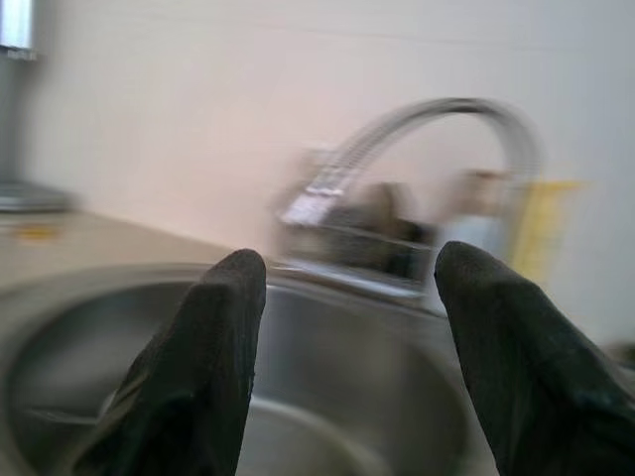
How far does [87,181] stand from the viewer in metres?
0.823

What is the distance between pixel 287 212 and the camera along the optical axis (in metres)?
0.601

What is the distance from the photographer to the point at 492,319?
0.071 meters

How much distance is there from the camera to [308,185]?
1.788ft

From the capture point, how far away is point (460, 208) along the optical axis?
0.518 m

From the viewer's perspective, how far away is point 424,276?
50.4 cm

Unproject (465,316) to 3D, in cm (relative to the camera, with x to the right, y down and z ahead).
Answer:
(3.1, 1.7, 8.3)

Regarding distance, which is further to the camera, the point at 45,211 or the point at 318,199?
the point at 45,211

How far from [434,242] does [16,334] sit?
0.437m

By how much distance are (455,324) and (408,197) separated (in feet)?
1.550

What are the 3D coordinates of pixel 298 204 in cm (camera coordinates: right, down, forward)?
(-2.8, -4.1, 58.6)

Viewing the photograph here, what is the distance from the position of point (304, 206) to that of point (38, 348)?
1.091 feet

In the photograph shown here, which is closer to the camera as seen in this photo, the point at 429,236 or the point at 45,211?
the point at 429,236

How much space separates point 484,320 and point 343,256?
1.494 feet

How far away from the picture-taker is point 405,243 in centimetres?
49.7

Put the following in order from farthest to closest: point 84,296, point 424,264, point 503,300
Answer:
point 424,264 → point 84,296 → point 503,300

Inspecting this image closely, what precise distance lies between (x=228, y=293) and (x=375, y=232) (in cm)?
44.8

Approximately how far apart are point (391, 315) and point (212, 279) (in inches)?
17.23

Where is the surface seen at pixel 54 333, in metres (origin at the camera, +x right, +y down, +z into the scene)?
(-0.225, 0.086, 0.342)

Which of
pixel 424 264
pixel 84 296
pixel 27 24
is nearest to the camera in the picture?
pixel 84 296

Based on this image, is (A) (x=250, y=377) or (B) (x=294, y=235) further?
(B) (x=294, y=235)

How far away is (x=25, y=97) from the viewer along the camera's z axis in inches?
32.34

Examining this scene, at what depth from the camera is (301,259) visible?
1.775ft
